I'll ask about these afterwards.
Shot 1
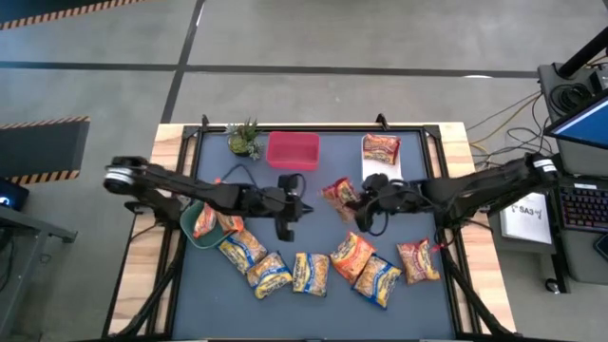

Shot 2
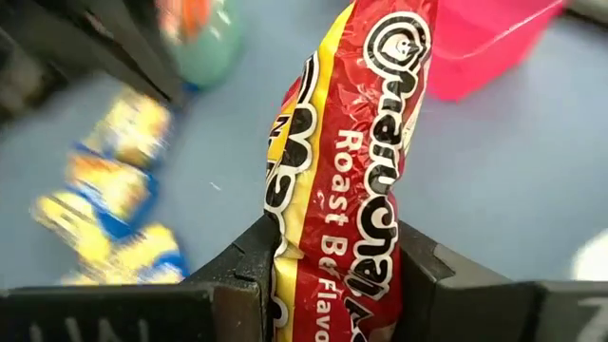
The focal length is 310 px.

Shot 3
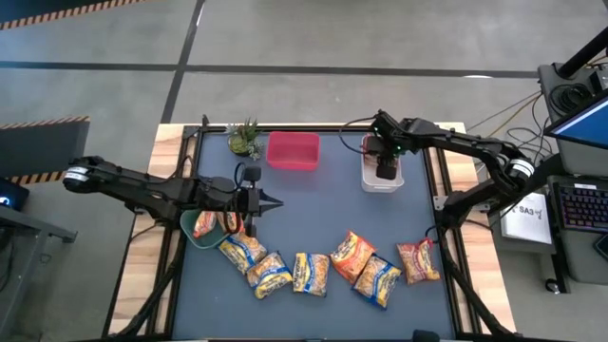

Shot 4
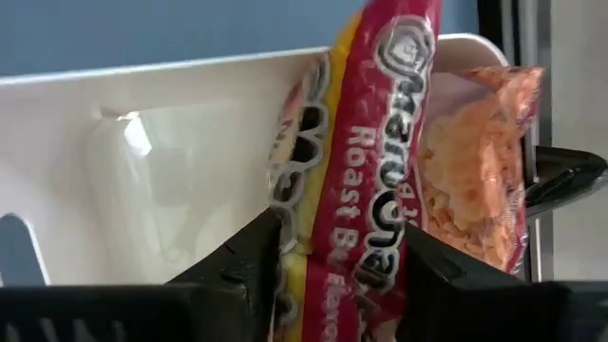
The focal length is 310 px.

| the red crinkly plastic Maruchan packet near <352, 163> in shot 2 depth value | 7.2cm. |
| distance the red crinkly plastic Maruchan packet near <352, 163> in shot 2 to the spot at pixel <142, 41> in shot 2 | 14.4cm. |
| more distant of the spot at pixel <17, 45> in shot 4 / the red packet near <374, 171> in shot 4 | The spot at pixel <17, 45> in shot 4. |
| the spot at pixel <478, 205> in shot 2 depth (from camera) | 25.6cm. |
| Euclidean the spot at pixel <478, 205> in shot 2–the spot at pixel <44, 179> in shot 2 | 53.2cm. |
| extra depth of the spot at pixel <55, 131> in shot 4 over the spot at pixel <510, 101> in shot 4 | 5.0cm. |
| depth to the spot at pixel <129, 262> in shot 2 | 28.9cm. |
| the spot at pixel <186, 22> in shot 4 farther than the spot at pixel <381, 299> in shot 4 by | 9.5cm. |
